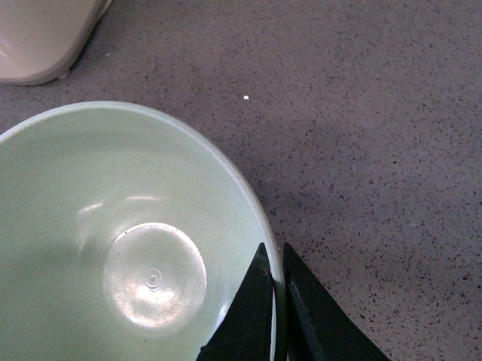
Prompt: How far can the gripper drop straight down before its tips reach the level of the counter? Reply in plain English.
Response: To bring its tips level with the counter, the hand must descend 11.2 cm.

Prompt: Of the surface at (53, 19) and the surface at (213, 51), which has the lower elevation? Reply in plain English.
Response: The one that's lower is the surface at (213, 51).

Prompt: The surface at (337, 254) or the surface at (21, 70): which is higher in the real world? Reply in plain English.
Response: Of the surface at (337, 254) and the surface at (21, 70), the surface at (21, 70) is higher.

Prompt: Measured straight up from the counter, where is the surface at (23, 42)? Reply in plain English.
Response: Measured up from the counter, the surface at (23, 42) is at 5.3 cm.

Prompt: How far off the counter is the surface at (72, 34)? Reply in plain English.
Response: Relative to the counter, the height of the surface at (72, 34) is 2.8 cm.

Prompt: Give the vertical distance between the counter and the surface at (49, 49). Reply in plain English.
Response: Relative to the counter, the height of the surface at (49, 49) is 3.6 cm.

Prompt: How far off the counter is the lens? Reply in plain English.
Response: The lens's height over the counter is 21.5 cm.

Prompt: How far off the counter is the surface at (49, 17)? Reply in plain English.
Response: Relative to the counter, the height of the surface at (49, 17) is 5.1 cm.

